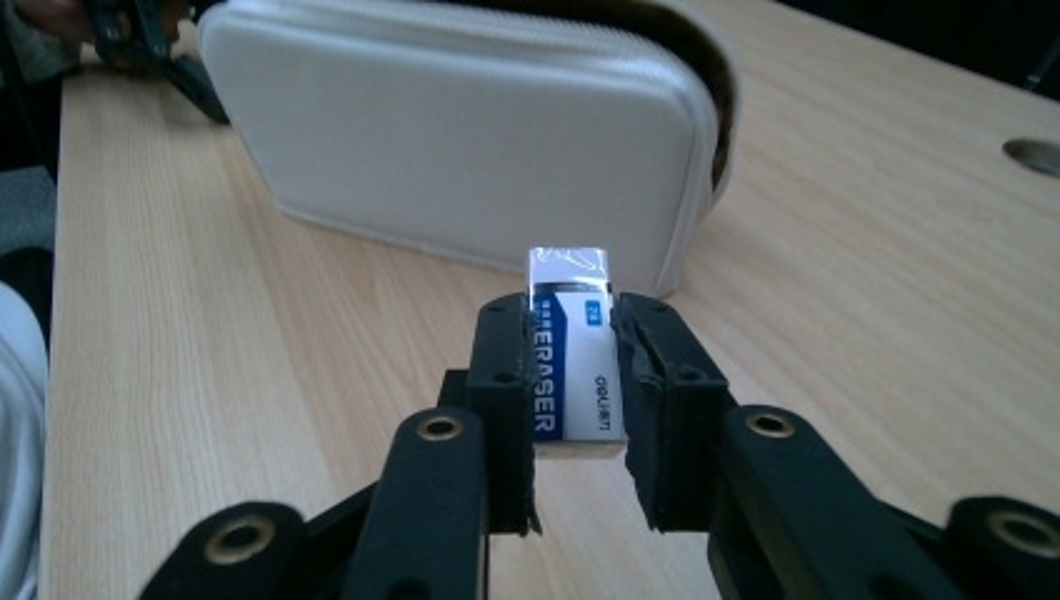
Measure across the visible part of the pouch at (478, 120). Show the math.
True size ≈ 21.0 cm
Edges: (214, 77), (725, 161)
Apparent size = √((725 − 214)² + (161 − 77)²) = 518 px
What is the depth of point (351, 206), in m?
0.250
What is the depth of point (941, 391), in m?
0.206
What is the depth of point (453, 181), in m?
0.217
